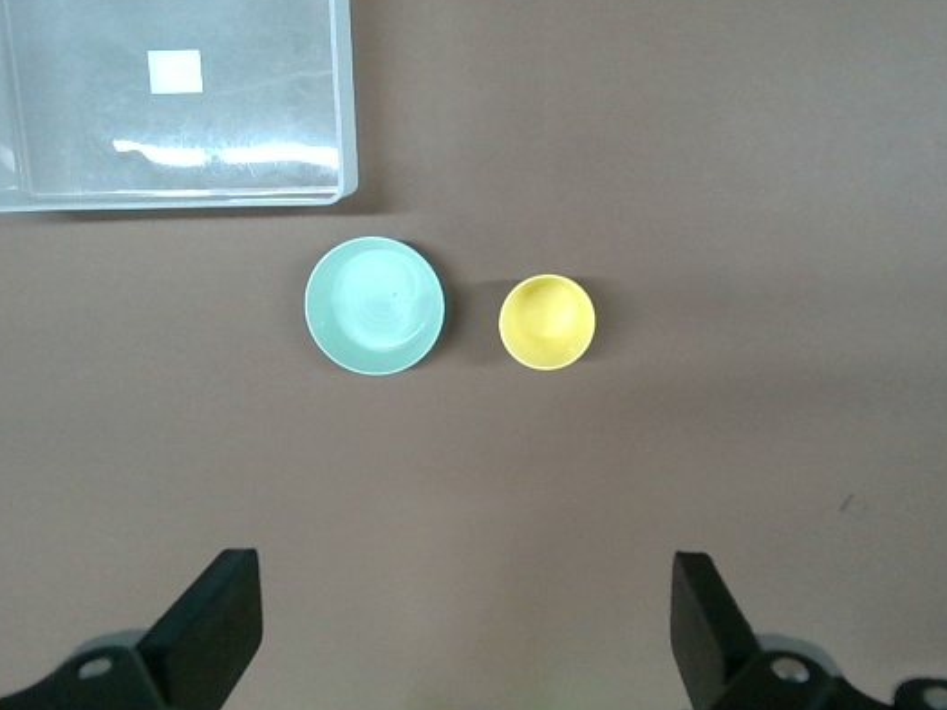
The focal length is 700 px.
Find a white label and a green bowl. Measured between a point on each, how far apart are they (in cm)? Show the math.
White label: at (176, 69), depth ≈ 60.8 cm
Green bowl: at (373, 298), depth ≈ 64.0 cm
Difference in the image plane ≈ 26.0 cm
Depth difference = 64.0 - 60.8 = 3.2 cm
Straight-line distance = √(difference in the image plane² + depth difference²) = √(26.0² + 3.2²) = 26.2 cm
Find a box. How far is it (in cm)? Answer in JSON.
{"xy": [140, 46], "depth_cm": 60.5}
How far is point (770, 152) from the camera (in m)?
0.620
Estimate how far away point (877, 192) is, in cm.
62.6
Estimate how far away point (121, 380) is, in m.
0.650
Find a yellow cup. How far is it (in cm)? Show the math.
Location: (546, 313)
Edges: (499, 322), (595, 322)
Size in pixels = 595 - 499 = 96 px
Actual size ≈ 8.3 cm
Distance from the camera = focal length × actual size / size in pixels = 700 × 8.3 / 96 = 60.5 cm
